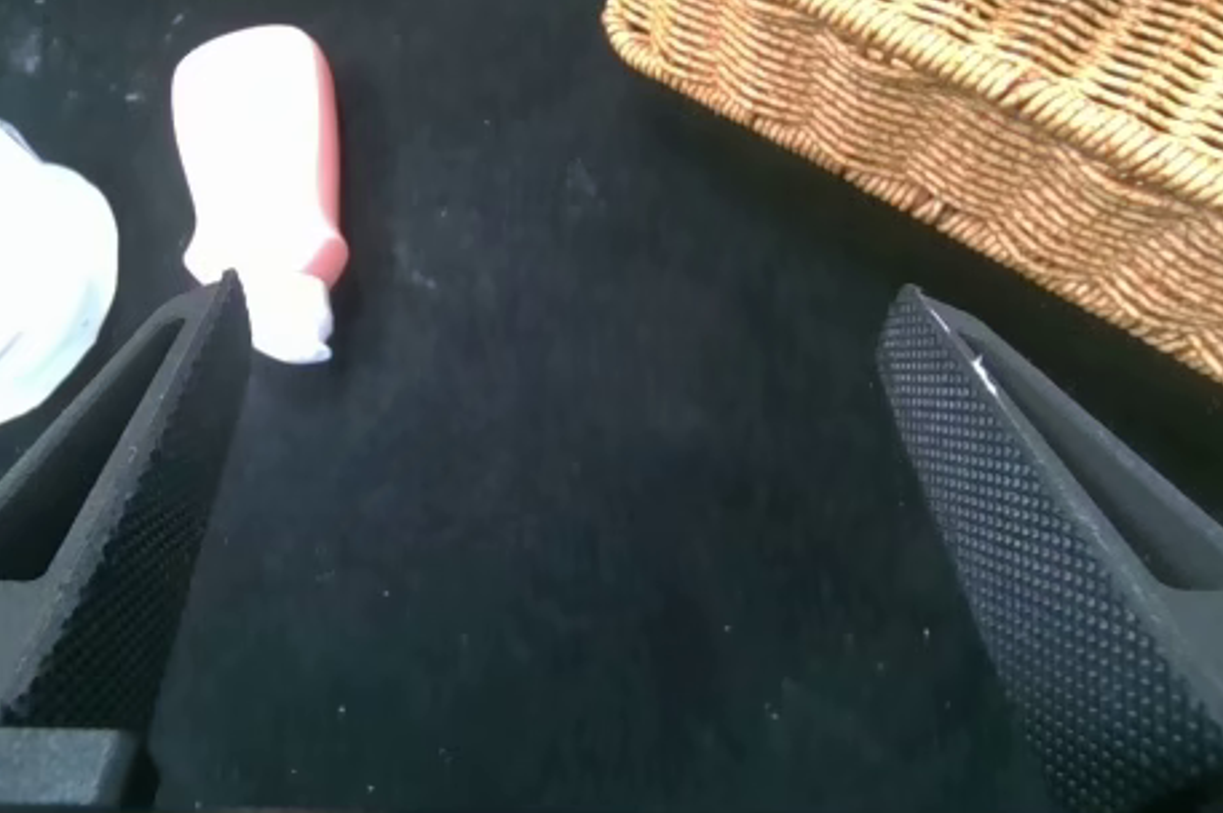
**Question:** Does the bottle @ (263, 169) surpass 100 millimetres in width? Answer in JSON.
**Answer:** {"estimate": false}

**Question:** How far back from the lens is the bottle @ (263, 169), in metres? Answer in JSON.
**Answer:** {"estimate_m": 0.275}

